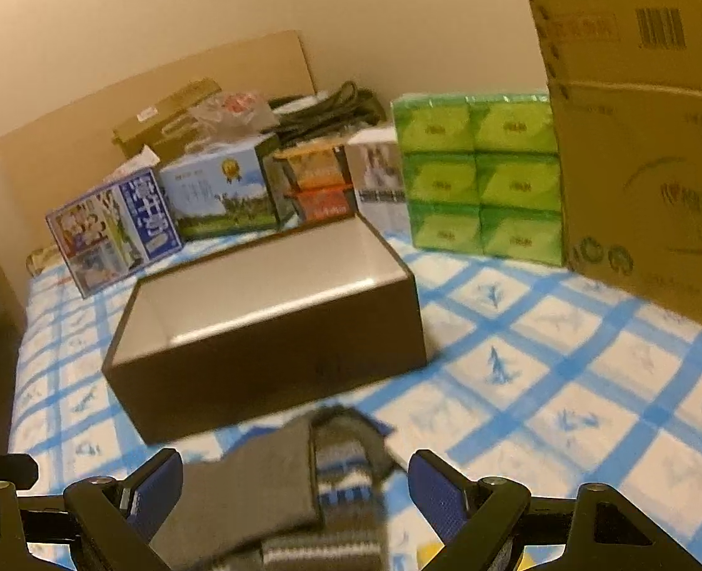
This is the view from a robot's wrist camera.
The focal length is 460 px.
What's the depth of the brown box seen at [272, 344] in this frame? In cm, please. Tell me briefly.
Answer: 46.2 centimeters from the camera.
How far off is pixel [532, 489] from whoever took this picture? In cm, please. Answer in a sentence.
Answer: It's roughly 34.4 centimeters from the lens.
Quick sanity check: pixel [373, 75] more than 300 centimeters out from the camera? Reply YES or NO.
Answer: NO
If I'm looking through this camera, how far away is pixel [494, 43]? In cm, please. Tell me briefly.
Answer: Close to 115.0 centimeters.
